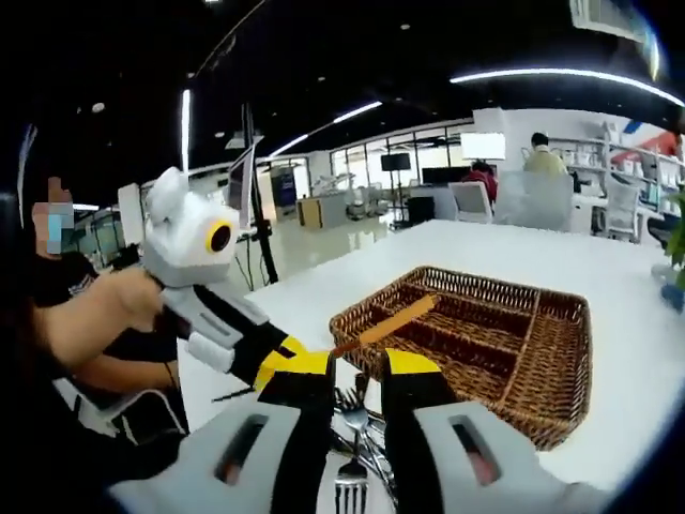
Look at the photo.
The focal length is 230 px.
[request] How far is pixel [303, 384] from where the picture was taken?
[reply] Approximately 7.4 centimetres
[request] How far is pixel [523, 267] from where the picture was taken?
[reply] Approximately 46.8 centimetres
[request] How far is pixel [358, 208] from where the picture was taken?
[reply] Approximately 535.2 centimetres
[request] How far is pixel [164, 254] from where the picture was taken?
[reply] Approximately 11.3 centimetres
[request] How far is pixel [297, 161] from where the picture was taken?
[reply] Approximately 552.5 centimetres
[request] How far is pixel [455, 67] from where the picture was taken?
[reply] Approximately 236.4 centimetres
